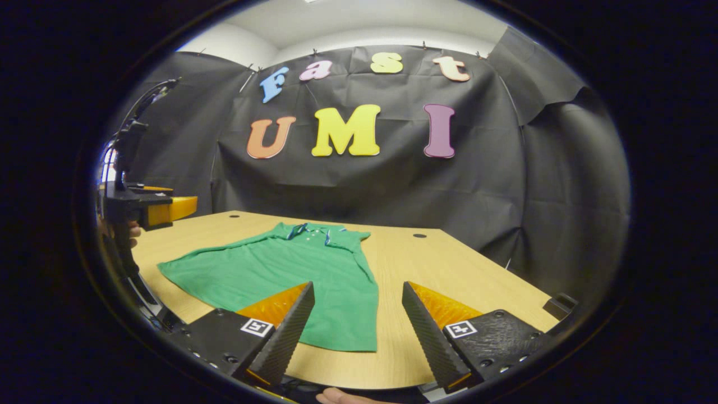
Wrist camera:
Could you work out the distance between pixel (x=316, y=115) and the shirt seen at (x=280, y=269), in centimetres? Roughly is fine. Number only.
87
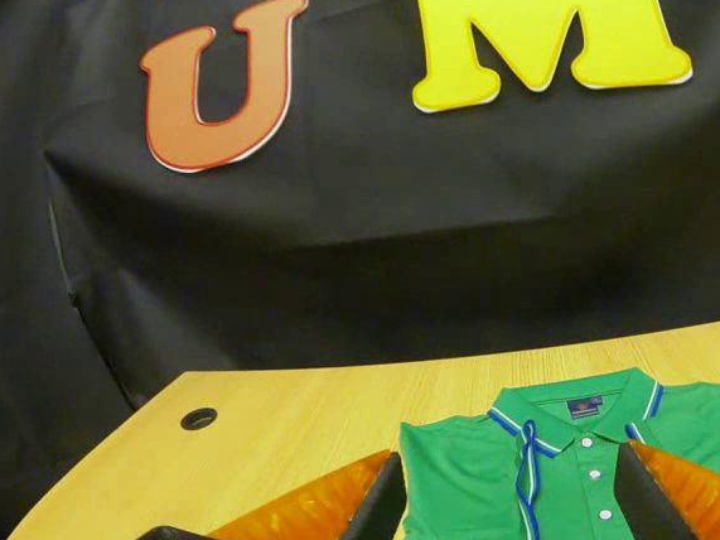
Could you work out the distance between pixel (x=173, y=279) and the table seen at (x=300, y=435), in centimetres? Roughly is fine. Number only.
36
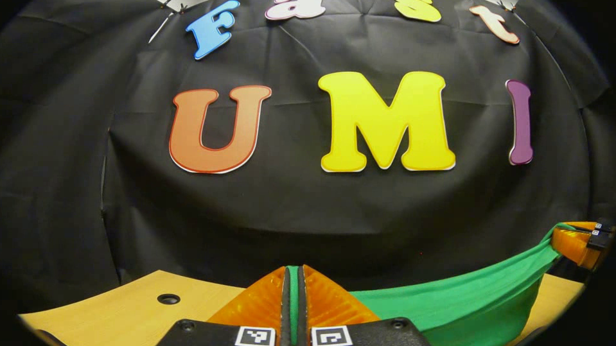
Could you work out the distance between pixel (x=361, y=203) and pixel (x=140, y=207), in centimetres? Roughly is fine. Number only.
63
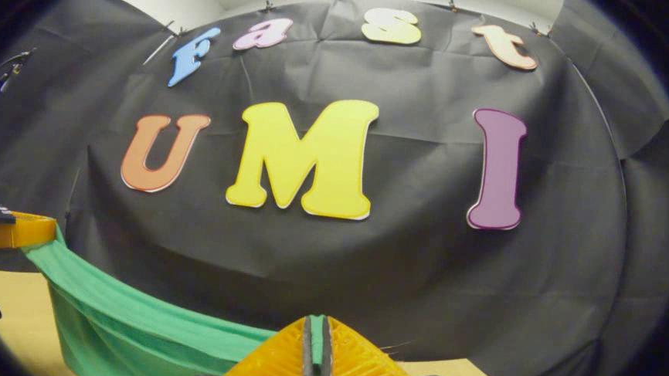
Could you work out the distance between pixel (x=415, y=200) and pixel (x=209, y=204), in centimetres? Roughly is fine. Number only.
47
